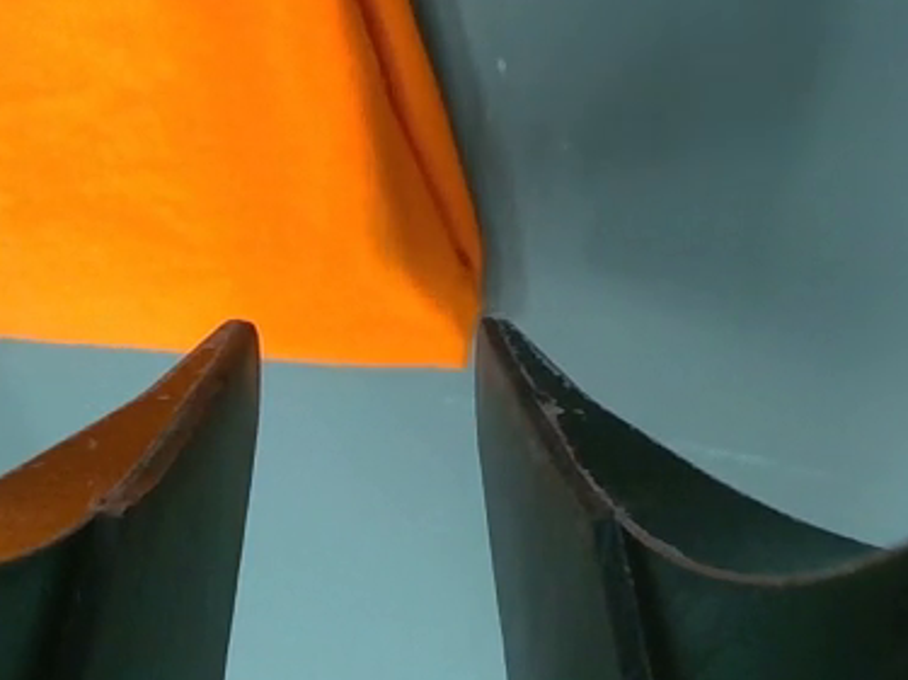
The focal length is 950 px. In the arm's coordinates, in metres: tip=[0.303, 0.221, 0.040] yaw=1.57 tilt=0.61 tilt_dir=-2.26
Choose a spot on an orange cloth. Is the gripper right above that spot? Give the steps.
Orange cloth: at (15, 22)
Spot straight below the gripper: (420, 275)
Offset right in the image ~ -0.087 m
Offset up in the image ~ 0.032 m
Image right, in the arm's axes = (cos(yaw), sin(yaw)) = (cos(1.57), sin(1.57)) = (0.001, 1.000)
Image up, in the arm's axes = (-sin(yaw), cos(yaw)) = (-1.000, 0.001)
Move = offset right * image right + offset up * image up = -0.087 * (0.001, 1.000) + 0.032 * (-1.000, 0.001) = (-0.032, -0.087) m
Target = tip + move = (0.303, 0.221) + (-0.032, -0.087) = (0.271, 0.134) m
Distance to move = sqrt((-0.032)**2 + (-0.087)**2) = 0.093 m
Lined up (within 0.02 m)? 0.093 >= 0.02, so no
